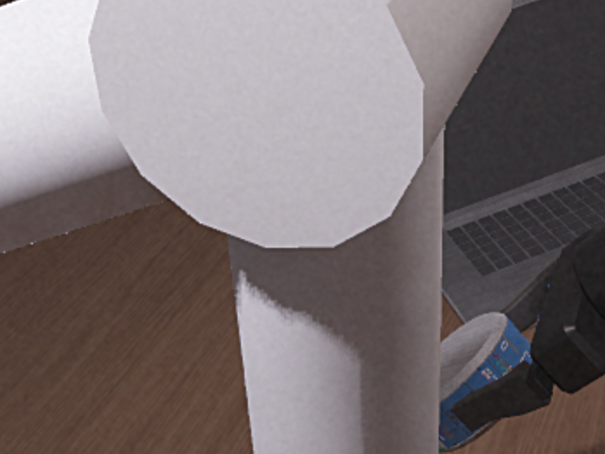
Input: From where this photo was taken, how far away is the spot at pixel (451, 236)?
Output: Close to 114.8 centimetres.
Input: I'm trying to figure out if the spot at pixel (576, 87) or the spot at pixel (439, 250) is closer to the camera. Which?
Output: Going with the spot at pixel (439, 250).
Input: Based on this photo, what's the distance between the spot at pixel (501, 340) and the spot at pixel (451, 236)?
Output: Close to 59.6 centimetres.
Input: hey which is further back, the spot at pixel (510, 193) or the spot at pixel (501, 340)
Output: That would be the spot at pixel (510, 193).
Input: Which is nearest the camera out of the spot at pixel (529, 366) and the spot at pixel (58, 376)?
Output: It's the spot at pixel (529, 366).
Input: distance the spot at pixel (529, 366) and the spot at pixel (439, 250)
Output: Somewhere around 17.6 centimetres.
